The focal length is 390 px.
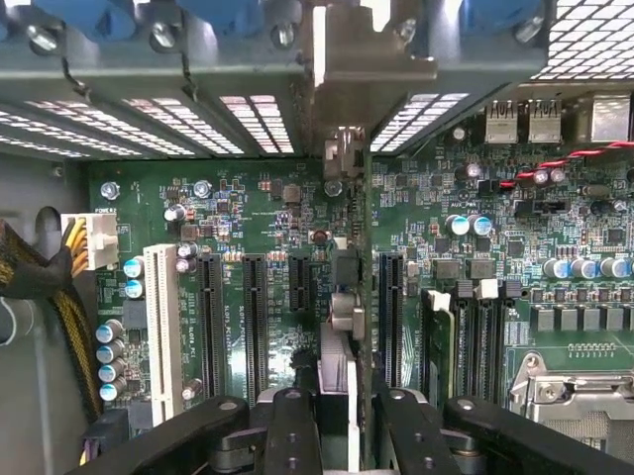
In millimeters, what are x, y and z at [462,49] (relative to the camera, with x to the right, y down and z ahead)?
(25, -33, 66)

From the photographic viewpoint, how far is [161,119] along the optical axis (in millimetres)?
99

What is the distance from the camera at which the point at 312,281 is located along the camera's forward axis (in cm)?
17.8

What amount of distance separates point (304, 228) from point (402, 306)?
0.185 feet

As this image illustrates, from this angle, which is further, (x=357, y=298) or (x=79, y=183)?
(x=79, y=183)

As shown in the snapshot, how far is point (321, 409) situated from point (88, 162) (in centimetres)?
14.6

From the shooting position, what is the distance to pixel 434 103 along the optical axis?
0.289 ft

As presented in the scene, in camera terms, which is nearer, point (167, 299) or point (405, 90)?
point (405, 90)

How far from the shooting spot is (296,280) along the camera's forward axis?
170 mm

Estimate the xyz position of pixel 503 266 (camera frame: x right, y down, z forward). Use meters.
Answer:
(0.086, 0.011, 0.178)

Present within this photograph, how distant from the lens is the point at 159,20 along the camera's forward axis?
6.3 centimetres

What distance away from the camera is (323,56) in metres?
0.068

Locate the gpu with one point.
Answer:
(366, 248)

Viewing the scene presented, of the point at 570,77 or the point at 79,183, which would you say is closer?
the point at 570,77

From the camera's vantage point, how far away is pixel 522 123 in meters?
0.159

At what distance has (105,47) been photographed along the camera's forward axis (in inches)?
2.56

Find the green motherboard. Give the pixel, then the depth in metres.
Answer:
(259, 208), 0.176 metres

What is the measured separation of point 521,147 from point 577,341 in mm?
94

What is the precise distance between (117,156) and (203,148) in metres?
0.042
